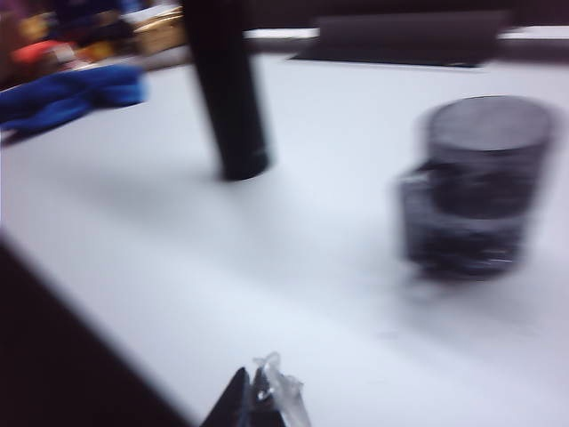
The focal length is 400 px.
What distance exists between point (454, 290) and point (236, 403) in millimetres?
218

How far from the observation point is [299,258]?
1.035 ft

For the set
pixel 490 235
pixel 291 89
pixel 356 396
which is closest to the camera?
pixel 356 396

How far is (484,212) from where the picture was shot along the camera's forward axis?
236 mm

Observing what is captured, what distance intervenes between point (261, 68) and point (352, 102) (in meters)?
0.290

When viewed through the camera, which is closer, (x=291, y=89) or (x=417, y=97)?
(x=417, y=97)

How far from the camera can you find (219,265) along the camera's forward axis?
326 mm

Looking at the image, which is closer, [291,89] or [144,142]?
[144,142]

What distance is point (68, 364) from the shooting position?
0.899 feet

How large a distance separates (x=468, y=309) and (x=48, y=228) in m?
0.406

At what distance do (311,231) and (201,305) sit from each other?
0.353ft

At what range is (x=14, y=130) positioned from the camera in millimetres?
694

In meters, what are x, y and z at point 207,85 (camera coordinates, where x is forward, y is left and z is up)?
(0.385, 0.078, 0.120)

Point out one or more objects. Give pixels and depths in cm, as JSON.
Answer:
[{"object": "blue cloth", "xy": [72, 97], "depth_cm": 78.0}]

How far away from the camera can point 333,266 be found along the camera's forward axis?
0.301 meters

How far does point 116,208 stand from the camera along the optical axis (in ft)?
1.424

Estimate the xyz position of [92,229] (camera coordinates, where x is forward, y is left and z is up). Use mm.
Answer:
(409, 198, -17)

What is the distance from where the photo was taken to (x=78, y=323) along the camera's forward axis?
30.3 cm
